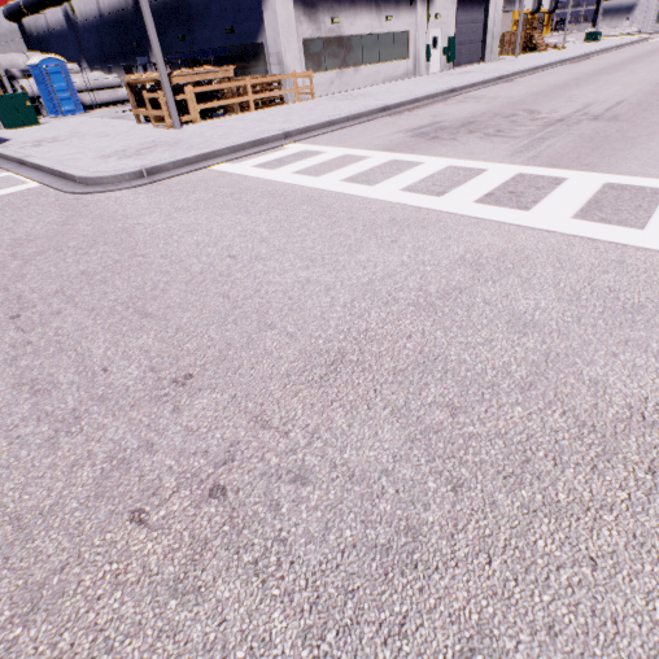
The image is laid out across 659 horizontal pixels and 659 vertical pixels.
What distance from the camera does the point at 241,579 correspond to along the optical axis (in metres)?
2.22

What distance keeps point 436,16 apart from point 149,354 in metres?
29.7

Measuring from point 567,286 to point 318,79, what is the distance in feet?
65.0

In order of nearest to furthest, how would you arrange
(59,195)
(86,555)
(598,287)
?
(86,555)
(598,287)
(59,195)

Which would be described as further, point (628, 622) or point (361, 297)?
point (361, 297)

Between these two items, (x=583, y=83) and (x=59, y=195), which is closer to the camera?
(x=59, y=195)

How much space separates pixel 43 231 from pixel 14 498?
229 inches

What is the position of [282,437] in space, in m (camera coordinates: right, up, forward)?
(-0.32, -0.73, 2.93)

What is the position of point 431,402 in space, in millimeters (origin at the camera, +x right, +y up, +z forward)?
(743, -522, 3047)

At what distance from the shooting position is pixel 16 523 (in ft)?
8.59

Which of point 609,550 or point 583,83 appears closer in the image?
point 609,550

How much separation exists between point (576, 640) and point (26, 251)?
7649 mm

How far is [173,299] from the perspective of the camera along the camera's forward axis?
15.4 ft

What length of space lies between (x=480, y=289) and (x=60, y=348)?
13.8ft

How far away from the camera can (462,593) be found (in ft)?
6.76

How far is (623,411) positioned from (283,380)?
243 cm

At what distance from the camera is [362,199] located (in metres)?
6.91

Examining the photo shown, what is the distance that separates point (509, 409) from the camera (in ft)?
9.59

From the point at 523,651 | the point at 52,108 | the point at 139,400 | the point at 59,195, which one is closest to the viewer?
the point at 523,651

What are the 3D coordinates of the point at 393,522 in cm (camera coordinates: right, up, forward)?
(36, -105, 237)

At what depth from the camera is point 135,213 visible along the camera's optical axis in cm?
740

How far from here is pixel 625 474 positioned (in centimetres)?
245

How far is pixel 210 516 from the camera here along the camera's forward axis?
2516mm
